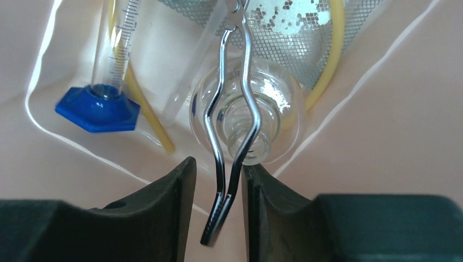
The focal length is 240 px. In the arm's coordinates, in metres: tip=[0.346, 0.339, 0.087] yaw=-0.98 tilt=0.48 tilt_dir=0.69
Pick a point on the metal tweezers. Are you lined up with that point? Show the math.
Metal tweezers: at (237, 21)
Going straight down, the gripper lands at: (224, 126)
Offset right in the picture: about 0.011 m
Offset up in the picture: about 0.081 m
Picture right, in the arm's axes = (cos(yaw), sin(yaw)) = (cos(-0.98), sin(-0.98)) = (0.557, -0.830)
Picture up, in the arm's axes = (-sin(yaw), cos(yaw)) = (0.830, 0.557)
Move = offset right * picture right + offset up * picture up = 0.011 * (0.557, -0.830) + 0.081 * (0.830, 0.557) = (0.073, 0.036) m
New position = tip + move = (0.346, 0.339) + (0.073, 0.036) = (0.419, 0.375) m
Length of the move = sqrt(0.073^2 + 0.036^2) = 0.081 m
Lined up (within 0.02 m)? 0.081 >= 0.02, so no
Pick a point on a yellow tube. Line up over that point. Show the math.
Yellow tube: at (334, 54)
Going straight down, the gripper lands at: (224, 126)
Offset right in the picture: about 0.081 m
Offset up in the picture: about 0.060 m
Picture right, in the arm's axes = (cos(yaw), sin(yaw)) = (cos(-0.98), sin(-0.98)) = (0.557, -0.830)
Picture up, in the arm's axes = (-sin(yaw), cos(yaw)) = (0.830, 0.557)
Move = offset right * picture right + offset up * picture up = 0.081 * (0.557, -0.830) + 0.060 * (0.830, 0.557) = (0.095, -0.034) m
New position = tip + move = (0.346, 0.339) + (0.095, -0.034) = (0.441, 0.305) m
Length of the move = sqrt(0.095^2 + (-0.034)^2) = 0.101 m
Lined up before moving (within 0.02 m)? 0.101 >= 0.02, so no
